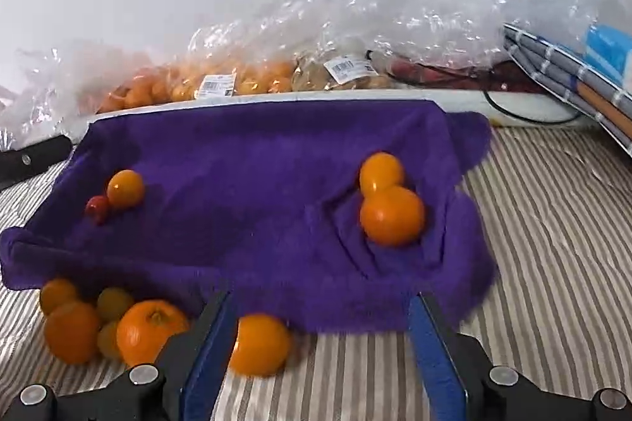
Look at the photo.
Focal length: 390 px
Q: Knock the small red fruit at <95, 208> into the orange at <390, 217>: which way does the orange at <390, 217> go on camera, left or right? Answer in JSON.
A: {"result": "right"}
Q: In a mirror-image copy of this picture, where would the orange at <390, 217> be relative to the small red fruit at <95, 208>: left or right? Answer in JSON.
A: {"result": "left"}
